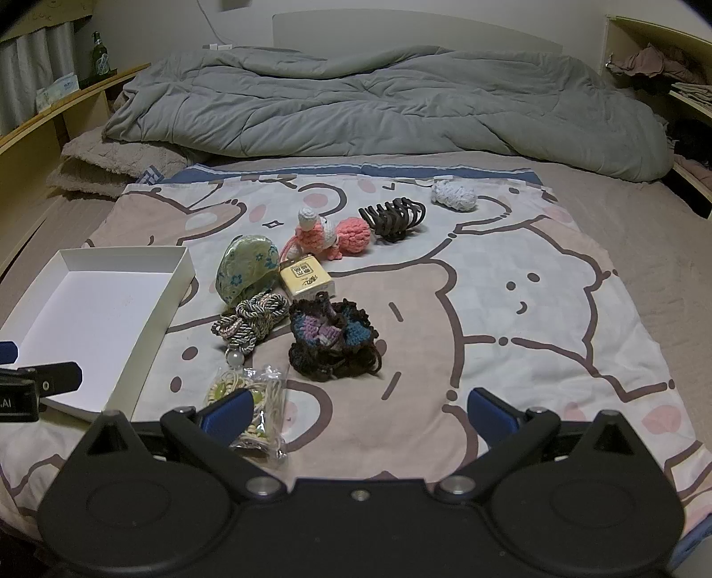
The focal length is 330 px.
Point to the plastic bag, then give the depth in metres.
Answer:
(270,410), 0.278 metres

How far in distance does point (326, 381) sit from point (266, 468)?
0.352 feet

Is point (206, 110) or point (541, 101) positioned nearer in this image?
point (206, 110)

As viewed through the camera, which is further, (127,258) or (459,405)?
(127,258)

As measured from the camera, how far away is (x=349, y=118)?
0.727 meters

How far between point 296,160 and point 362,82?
0.398m

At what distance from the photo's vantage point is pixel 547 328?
1.207 ft

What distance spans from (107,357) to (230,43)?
1.253 m

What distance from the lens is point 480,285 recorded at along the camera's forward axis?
42.3cm

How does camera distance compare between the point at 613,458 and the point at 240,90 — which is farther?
the point at 240,90

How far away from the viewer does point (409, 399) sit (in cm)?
31.6

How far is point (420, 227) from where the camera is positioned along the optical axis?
52.3 centimetres

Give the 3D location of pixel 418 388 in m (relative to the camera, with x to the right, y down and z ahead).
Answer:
(0.056, 0.078, 0.325)

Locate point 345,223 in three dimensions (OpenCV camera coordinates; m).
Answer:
(-0.023, -0.123, 0.459)

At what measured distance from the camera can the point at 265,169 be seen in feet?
2.347

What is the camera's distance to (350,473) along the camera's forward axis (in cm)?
26.6

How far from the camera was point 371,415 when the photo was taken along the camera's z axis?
30.5 centimetres

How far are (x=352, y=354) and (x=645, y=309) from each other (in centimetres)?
45.8
